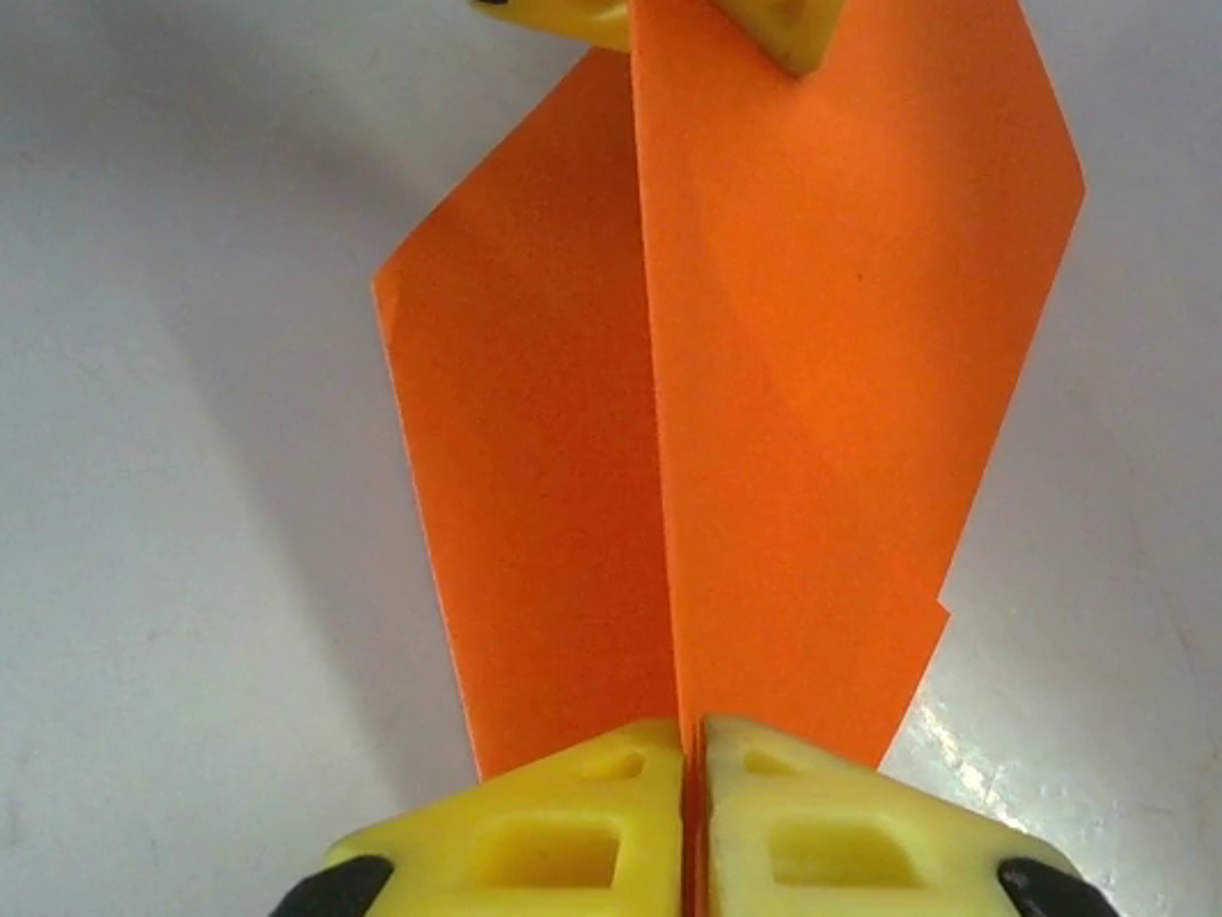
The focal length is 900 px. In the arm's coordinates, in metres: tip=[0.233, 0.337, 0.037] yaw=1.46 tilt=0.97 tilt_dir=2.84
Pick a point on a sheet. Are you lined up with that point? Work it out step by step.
Sheet: at (826, 351)
Where the gripper would land if it went straight down: (642, 790)
Gap right in the image ≈ 0.021 m
Gap up in the image ≈ 0.058 m
Image right, in the arm's axes = (cos(yaw), sin(yaw)) = (cos(1.46), sin(1.46)) = (0.111, 0.994)
Image up, in the arm's axes = (-sin(yaw), cos(yaw)) = (-0.994, 0.111)
Move = gap right × image right + gap up × image up = 0.021 × (0.111, 0.994) + 0.058 × (-0.994, 0.111) = (-0.055, 0.027) m
Target = tip + move = (0.233, 0.337) + (-0.055, 0.027) = (0.178, 0.364) m
Length of the move = √((-0.055)² + 0.027²) = 0.061 m
Lined up (within 0.02 m)? 0.061 ≥ 0.02, so no
